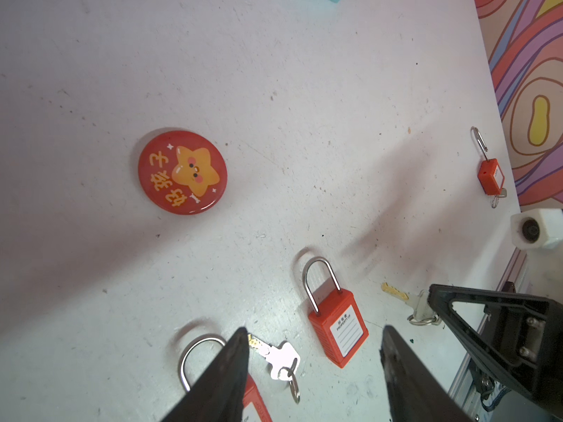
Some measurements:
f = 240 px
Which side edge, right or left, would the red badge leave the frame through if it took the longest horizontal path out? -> right
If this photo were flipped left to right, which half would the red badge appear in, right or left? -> right
